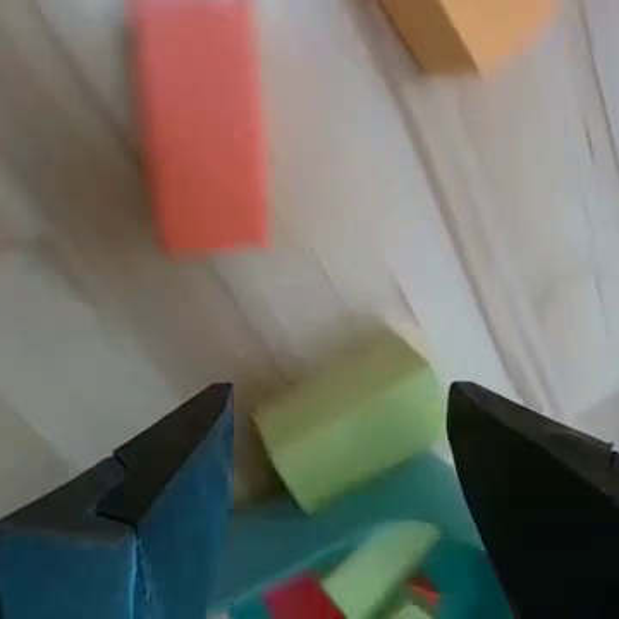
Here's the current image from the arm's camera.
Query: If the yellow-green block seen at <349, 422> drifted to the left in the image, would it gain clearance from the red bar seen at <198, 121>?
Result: no
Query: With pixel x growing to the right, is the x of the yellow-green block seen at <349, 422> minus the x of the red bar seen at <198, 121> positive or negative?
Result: positive
